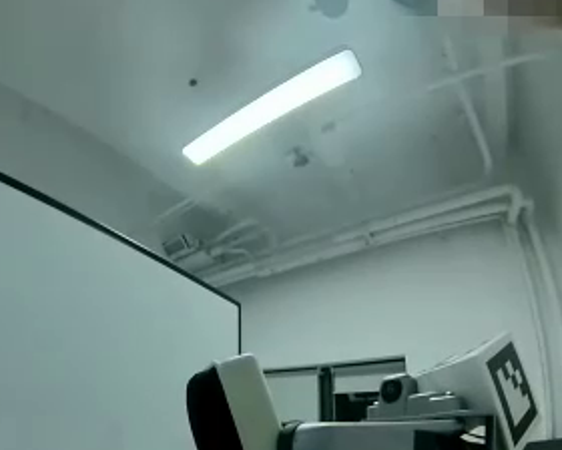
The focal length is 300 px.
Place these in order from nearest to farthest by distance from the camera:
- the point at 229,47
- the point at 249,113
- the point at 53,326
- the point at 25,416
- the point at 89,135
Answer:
the point at 25,416
the point at 53,326
the point at 249,113
the point at 229,47
the point at 89,135

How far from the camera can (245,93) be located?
2.64m

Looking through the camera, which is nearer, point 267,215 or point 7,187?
point 7,187

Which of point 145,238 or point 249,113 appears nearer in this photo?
point 249,113

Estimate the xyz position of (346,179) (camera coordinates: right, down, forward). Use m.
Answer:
(0.569, -0.397, 2.883)

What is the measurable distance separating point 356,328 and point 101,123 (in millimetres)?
3100

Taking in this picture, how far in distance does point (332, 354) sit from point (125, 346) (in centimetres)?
264.9

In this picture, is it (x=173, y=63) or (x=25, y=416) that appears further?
(x=173, y=63)

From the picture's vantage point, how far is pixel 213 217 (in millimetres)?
3494

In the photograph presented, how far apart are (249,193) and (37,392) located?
270.3 centimetres

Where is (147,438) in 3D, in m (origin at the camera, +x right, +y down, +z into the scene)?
(-0.296, 0.518, 0.564)

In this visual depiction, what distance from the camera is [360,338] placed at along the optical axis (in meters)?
2.89

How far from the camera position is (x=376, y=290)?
304.2cm

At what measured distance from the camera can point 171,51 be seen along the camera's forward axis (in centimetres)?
222.8

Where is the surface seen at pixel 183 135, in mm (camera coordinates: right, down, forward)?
(-876, -892, 2901)

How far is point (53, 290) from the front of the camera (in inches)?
19.03

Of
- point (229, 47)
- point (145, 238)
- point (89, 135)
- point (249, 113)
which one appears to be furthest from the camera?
point (145, 238)

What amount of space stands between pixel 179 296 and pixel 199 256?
262.4 cm

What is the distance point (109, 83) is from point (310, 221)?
2256 millimetres

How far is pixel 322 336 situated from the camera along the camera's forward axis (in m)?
3.03

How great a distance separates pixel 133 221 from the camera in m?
3.01

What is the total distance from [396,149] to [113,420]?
276.6 centimetres

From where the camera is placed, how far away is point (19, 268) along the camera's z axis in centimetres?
42.8
